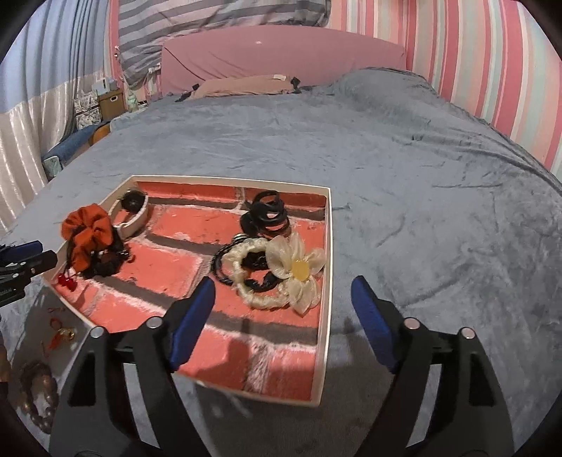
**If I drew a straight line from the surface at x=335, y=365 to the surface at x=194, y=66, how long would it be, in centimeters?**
Just about 187.6 centimeters.

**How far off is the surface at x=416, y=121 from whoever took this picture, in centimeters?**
Somewhere near 54.3 centimeters.

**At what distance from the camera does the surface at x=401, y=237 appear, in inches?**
Estimated at 9.9 inches.

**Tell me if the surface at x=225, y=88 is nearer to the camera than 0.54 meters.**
No.

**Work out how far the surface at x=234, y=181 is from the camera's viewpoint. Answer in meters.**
Approximately 0.291 meters.

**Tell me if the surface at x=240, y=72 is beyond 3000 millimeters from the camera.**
No.

